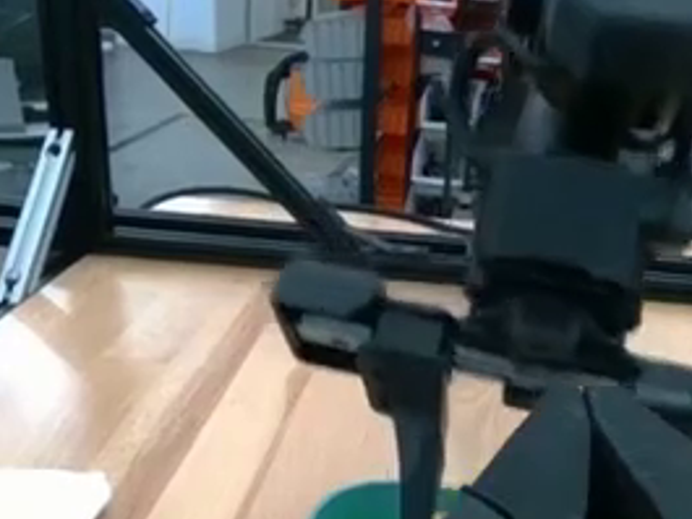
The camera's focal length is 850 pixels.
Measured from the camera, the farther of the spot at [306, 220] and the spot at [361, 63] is the spot at [361, 63].
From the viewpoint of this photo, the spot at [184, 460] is 0.47 m away.
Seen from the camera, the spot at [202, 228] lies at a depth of 0.78 m.
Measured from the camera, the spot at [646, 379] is 0.26 m away.
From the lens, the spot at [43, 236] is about 0.69 m away.
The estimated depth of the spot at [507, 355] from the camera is 0.28 m.
